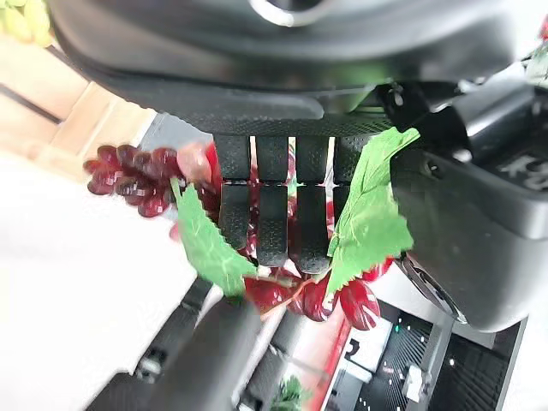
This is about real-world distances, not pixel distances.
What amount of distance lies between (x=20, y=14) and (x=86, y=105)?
0.103m

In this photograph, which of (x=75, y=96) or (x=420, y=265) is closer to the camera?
(x=420, y=265)

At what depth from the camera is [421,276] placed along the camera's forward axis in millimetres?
86

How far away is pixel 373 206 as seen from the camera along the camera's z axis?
8.1cm

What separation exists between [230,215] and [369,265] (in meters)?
0.061

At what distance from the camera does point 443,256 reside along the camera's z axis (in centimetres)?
7.0

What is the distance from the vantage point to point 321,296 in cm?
11.3

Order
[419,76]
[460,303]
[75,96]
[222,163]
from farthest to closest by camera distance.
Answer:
1. [75,96]
2. [222,163]
3. [460,303]
4. [419,76]

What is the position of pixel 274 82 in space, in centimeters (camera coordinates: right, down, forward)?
(-0.3, -2.7, 5.2)

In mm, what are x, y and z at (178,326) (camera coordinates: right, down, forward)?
(-50, 50, 118)

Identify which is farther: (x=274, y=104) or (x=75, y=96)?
(x=75, y=96)

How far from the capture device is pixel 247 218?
114 millimetres

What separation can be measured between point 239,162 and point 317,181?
35mm

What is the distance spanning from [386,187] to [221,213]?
69 mm

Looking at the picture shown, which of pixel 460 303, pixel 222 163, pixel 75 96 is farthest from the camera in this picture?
pixel 75 96

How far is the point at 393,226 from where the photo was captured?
3.13 inches

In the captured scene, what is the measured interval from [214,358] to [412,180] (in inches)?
2.87

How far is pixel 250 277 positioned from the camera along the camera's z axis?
0.109 metres

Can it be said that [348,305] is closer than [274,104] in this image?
No

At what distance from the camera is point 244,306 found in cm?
8.7

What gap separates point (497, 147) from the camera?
5.2 cm

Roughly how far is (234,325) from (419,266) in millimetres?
61

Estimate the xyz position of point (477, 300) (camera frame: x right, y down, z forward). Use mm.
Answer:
(48, 21, 67)
